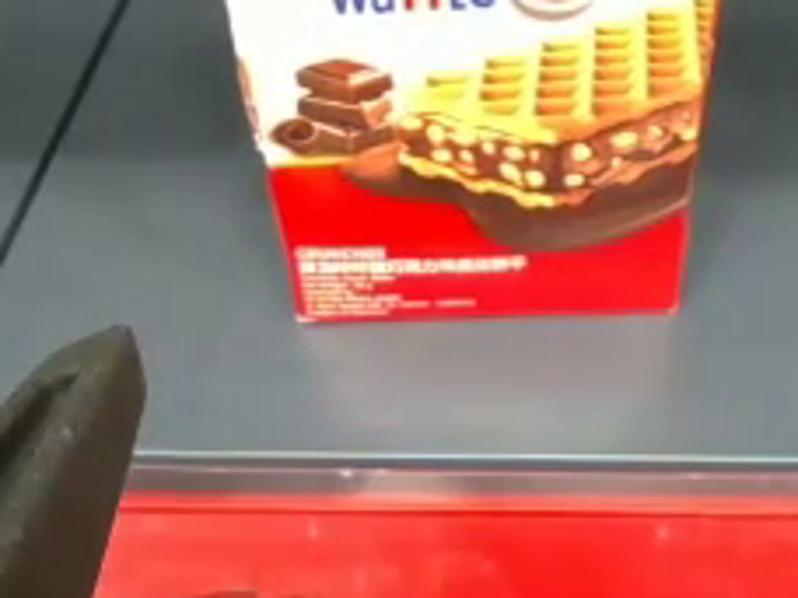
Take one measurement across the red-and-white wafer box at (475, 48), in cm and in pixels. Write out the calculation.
True span ≈ 9.4 cm
Opposite edges: (236, 48), (712, 48)
Apparent span = 712 - 236 = 476 px
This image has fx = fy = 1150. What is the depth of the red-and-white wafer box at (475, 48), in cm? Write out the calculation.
Depth = focal length · true span / apparent span = 1150 · 9.4 / 476 = 22.7 cm
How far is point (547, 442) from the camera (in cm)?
25.5
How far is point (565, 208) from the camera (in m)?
0.256
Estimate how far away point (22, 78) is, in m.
0.355
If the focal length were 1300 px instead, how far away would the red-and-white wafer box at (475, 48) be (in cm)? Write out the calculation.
Depth = focal length · true span / apparent span = 1300 · 9.4 / 476 = 25.7 cm
